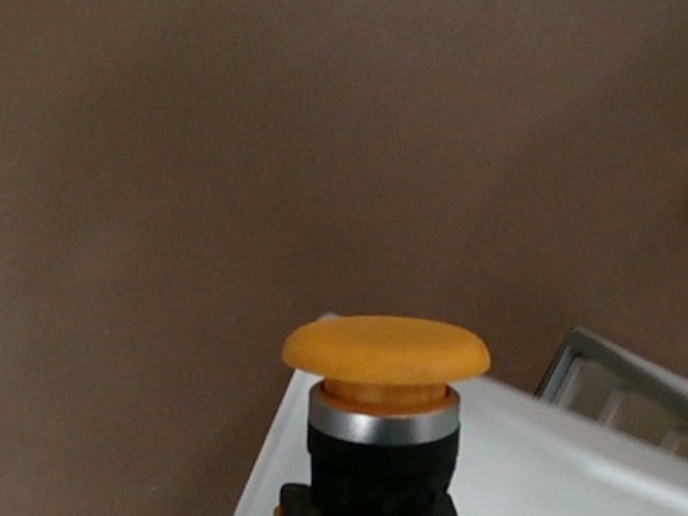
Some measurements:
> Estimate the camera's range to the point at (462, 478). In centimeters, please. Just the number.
23.9
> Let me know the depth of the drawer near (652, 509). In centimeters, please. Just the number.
24.0
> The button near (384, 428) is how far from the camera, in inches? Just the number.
4.8
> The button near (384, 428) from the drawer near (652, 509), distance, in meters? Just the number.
0.171
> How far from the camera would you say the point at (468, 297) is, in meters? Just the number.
0.447
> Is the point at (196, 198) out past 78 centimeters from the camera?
Nope.
